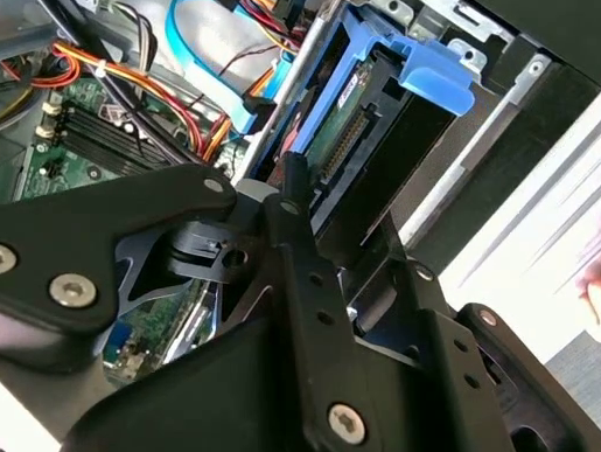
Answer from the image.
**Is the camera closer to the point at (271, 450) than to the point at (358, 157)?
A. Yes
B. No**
A. Yes

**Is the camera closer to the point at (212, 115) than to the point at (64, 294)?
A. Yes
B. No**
B. No

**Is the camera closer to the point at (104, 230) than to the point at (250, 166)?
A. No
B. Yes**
B. Yes

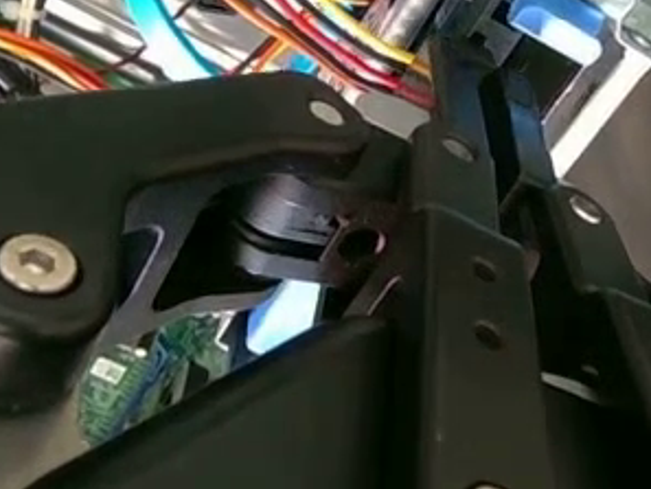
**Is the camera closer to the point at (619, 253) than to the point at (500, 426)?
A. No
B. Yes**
A. No

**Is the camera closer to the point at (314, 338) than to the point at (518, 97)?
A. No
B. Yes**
B. Yes

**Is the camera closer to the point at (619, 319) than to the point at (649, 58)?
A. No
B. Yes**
B. Yes

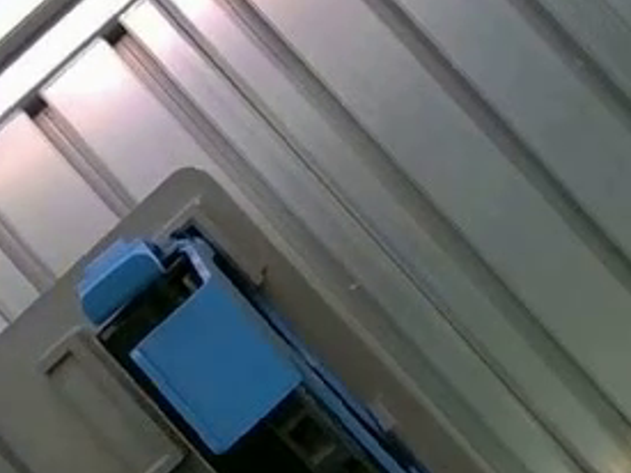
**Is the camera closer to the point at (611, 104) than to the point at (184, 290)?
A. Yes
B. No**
B. No

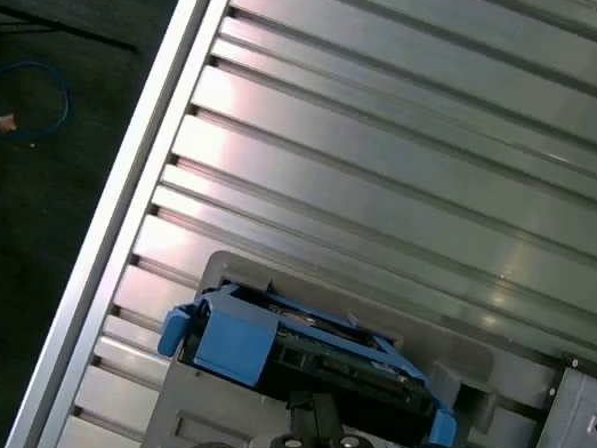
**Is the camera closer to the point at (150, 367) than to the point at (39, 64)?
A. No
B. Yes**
B. Yes

